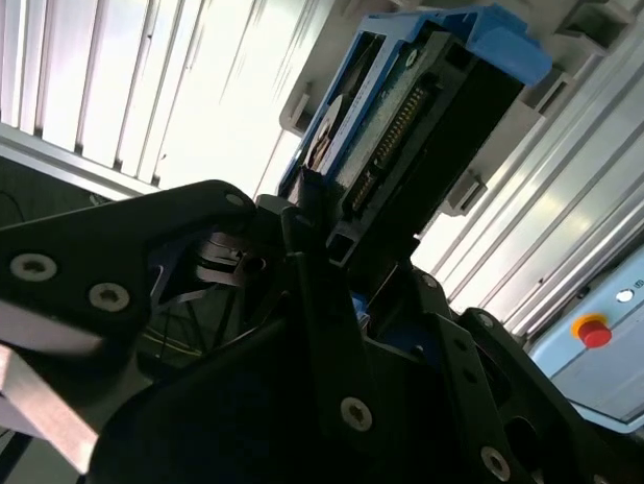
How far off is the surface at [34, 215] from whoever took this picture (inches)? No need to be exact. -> About 56 in.
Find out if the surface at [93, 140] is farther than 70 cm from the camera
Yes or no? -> No.
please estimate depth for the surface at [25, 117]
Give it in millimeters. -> About 396 mm.
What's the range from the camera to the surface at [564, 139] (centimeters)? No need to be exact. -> About 39 cm.
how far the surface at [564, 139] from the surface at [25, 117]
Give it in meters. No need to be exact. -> About 0.52 m.
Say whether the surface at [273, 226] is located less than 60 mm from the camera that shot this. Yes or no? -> No.
